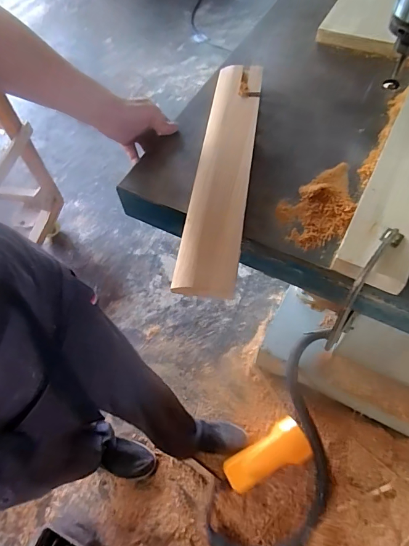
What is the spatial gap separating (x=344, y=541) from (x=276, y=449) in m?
0.304

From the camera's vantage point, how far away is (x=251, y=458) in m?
1.089

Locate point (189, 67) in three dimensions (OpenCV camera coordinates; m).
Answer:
(-0.099, -1.343, 2.412)

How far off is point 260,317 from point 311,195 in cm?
95.2

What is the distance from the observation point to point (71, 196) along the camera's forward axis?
179.0cm

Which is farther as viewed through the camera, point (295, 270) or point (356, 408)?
point (356, 408)

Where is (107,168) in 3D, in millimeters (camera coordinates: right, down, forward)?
(-490, -527, 1862)

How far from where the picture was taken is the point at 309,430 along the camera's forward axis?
3.860 feet

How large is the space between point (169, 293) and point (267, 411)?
0.604 meters

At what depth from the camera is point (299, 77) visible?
708 millimetres

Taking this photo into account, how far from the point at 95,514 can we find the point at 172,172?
1.088 meters

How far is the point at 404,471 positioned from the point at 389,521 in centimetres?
14.6

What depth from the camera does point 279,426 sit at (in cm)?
112.6

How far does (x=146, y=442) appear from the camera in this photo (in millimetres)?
1206

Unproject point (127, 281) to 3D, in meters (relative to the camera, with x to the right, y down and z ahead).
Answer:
(-0.326, 0.038, 1.555)

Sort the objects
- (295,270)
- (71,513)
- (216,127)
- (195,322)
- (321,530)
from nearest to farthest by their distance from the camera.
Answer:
(295,270), (216,127), (321,530), (71,513), (195,322)

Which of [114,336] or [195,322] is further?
[195,322]

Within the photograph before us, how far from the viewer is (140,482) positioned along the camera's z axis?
1.165 metres

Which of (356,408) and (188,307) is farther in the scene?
(188,307)

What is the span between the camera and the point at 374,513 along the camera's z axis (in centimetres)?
103.4

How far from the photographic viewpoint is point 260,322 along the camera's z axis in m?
1.412

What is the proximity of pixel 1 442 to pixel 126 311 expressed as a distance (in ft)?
3.516

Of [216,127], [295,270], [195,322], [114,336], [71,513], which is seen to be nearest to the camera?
[295,270]
